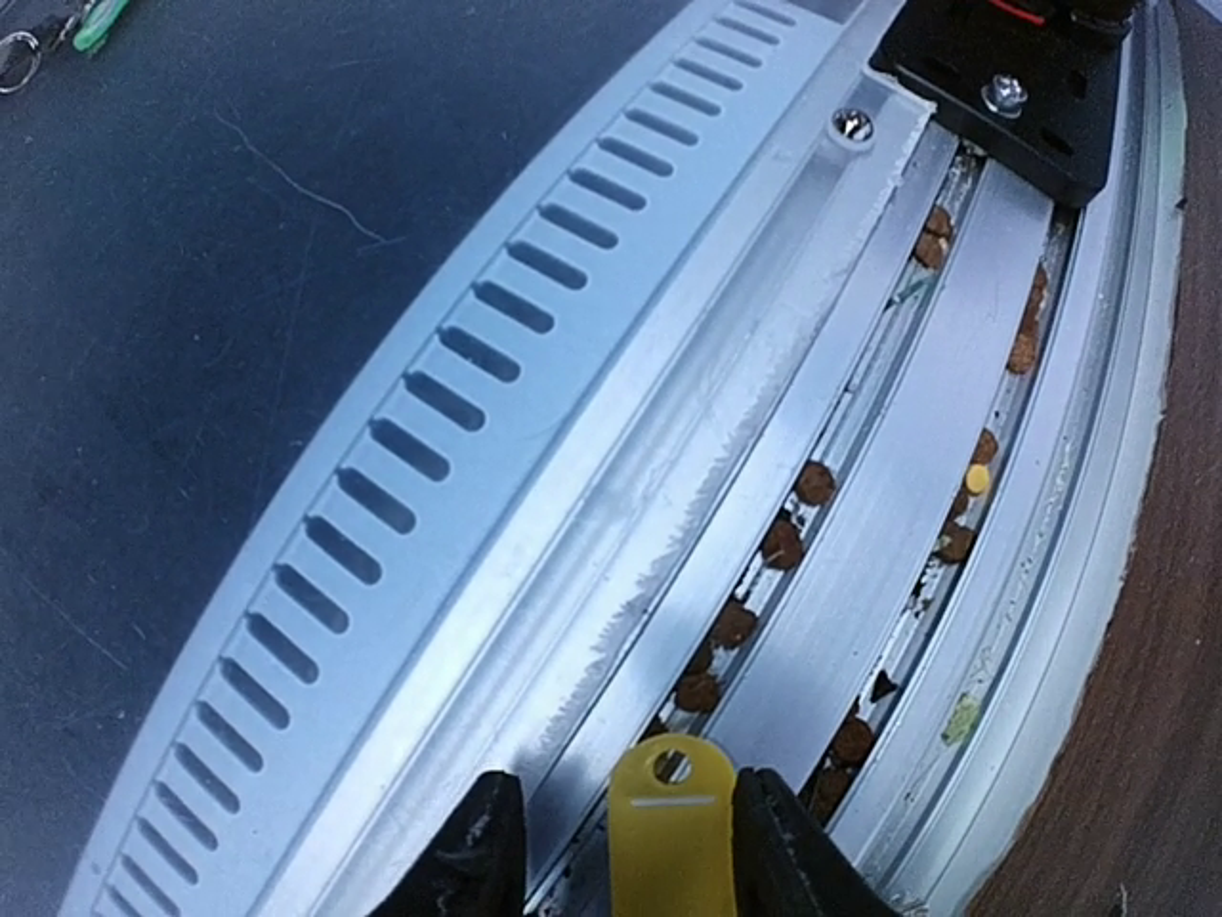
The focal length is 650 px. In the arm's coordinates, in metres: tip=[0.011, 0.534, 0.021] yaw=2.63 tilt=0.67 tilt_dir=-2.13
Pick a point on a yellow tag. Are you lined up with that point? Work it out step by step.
Yellow tag: at (669, 822)
Spot straight below the gripper: (630, 801)
Error right in the image ≈ 0.006 m
Error up in the image ≈ -0.004 m
Image right, in the arm's axes = (cos(yaw), sin(yaw)) = (cos(2.63), sin(2.63)) = (-0.872, 0.490)
Image up, in the arm's axes = (-sin(yaw), cos(yaw)) = (-0.490, -0.872)
Move = error right · image right + error up · image up = 0.006 · (-0.872, 0.490) + (-0.004) · (-0.490, -0.872) = (-0.003, 0.006) m
Target = tip + move = (0.011, 0.534) + (-0.003, 0.006) = (0.008, 0.540) m
Length of the move = √((-0.003)² + 0.006²) = 0.007 m
Lined up (within 0.02 m)? 0.007 < 0.02, so yes
